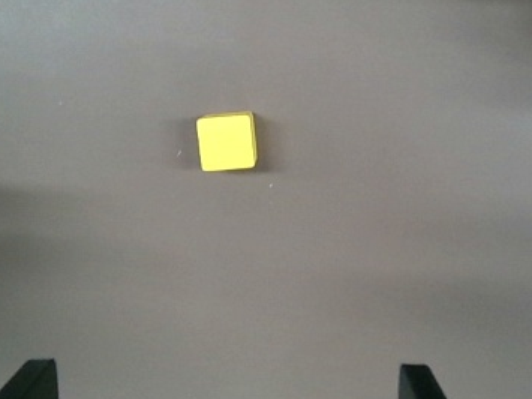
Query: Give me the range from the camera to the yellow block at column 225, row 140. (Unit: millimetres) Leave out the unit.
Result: 537
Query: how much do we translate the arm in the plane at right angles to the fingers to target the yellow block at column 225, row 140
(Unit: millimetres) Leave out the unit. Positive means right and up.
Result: (-28, 41)
